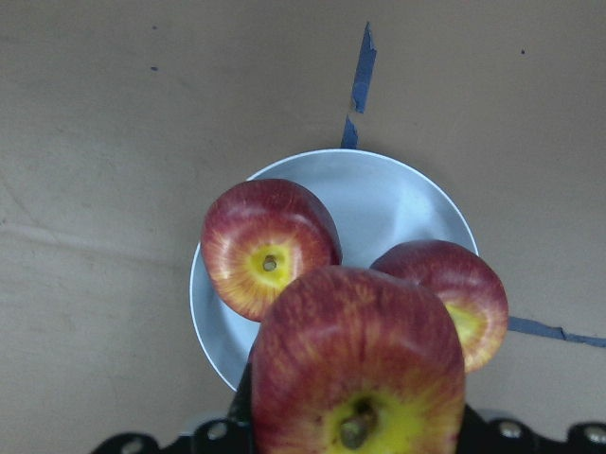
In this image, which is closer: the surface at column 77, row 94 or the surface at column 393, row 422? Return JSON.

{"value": "surface at column 393, row 422"}

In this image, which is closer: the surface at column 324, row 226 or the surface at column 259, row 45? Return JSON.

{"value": "surface at column 324, row 226"}

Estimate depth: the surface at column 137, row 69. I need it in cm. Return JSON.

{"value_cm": 26.7}

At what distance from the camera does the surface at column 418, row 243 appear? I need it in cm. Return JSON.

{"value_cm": 24.9}

